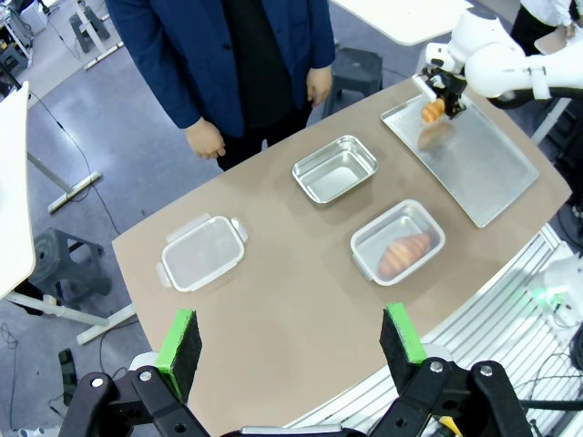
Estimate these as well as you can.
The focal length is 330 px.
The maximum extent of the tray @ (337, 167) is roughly 18.2 centimetres.
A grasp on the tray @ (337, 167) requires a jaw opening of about 12.0 centimetres.
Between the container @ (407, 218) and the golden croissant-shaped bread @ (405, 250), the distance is 10.3 centimetres.
